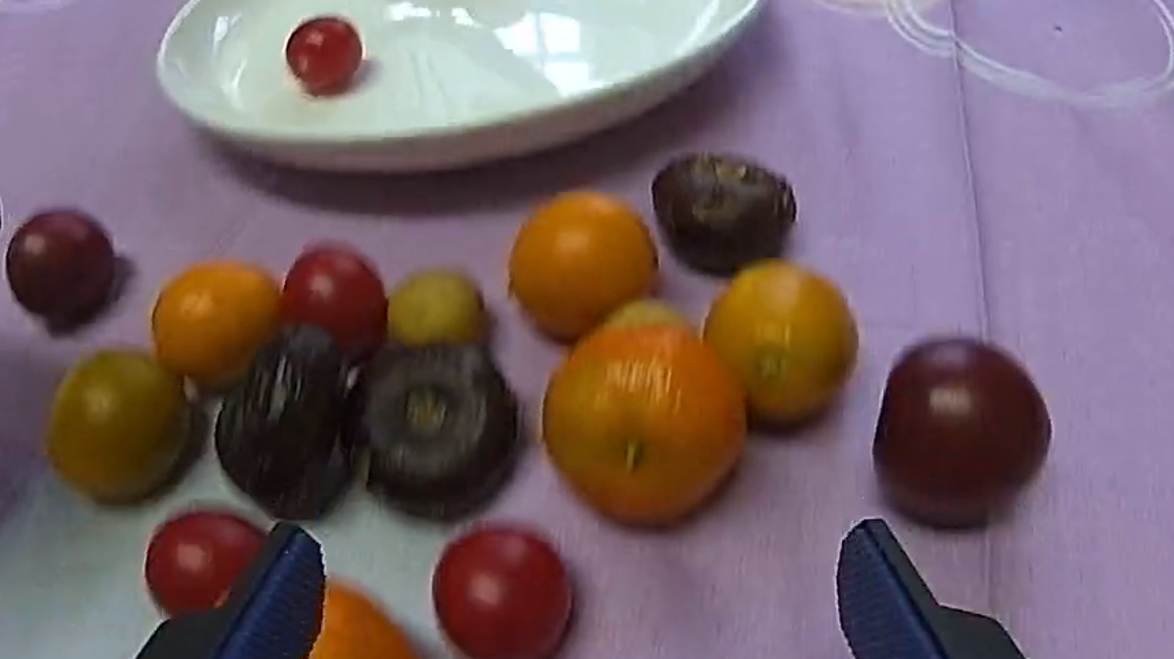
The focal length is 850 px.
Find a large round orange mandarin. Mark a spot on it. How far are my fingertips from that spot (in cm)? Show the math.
Where the fingertips would meet: at (590, 546), depth ≈ 12.9 cm
Large round orange mandarin: at (643, 417), depth ≈ 17.0 cm
Ahead = object depth − fingertip depth = 17.0 − 12.9 = 4.1 cm
Right of the fingertips ≈ 1.1 cm
Down from the fingertips ≈ -1.6 cm
Straight-line distance = √(ahead² + right² + down²) = √(4.1² + 1.1² + (-1.6)²) = 4.5 cm
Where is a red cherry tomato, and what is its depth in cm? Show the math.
Position in the image: (498, 582)
Edge pixels: (434, 599), (572, 599)
Apparent span = 572 − 434 = 138 px
Physical span ≈ 2.8 cm
Depth = focal length × physical span / apparent span = 850 × 2.8 / 138 = 17.2 cm
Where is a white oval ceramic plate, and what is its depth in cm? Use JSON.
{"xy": [491, 58], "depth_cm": 32.8}
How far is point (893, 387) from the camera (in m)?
0.176
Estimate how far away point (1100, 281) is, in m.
0.221
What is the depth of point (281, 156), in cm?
26.3
